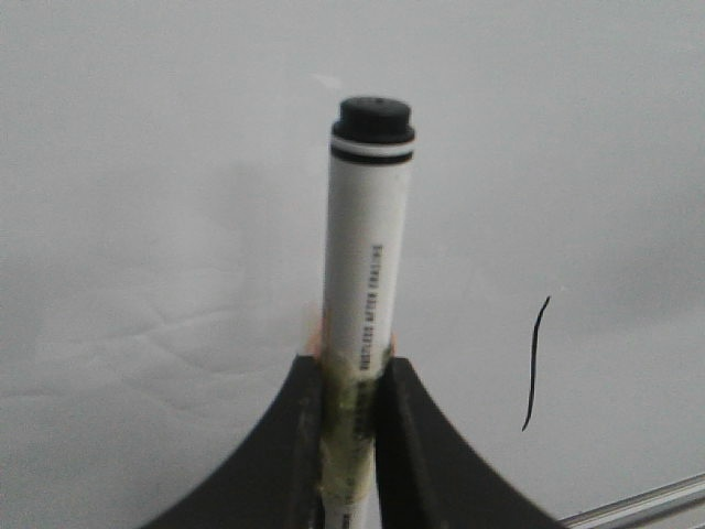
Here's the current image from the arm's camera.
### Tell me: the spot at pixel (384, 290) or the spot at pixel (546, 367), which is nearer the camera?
spot at pixel (384, 290)

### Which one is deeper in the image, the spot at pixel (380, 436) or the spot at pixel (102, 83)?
spot at pixel (102, 83)

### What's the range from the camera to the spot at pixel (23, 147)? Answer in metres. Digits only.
0.128

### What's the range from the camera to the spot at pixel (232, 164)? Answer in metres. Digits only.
0.147

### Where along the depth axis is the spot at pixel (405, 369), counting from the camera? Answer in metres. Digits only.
0.106

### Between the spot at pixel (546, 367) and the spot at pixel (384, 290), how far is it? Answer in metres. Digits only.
0.159

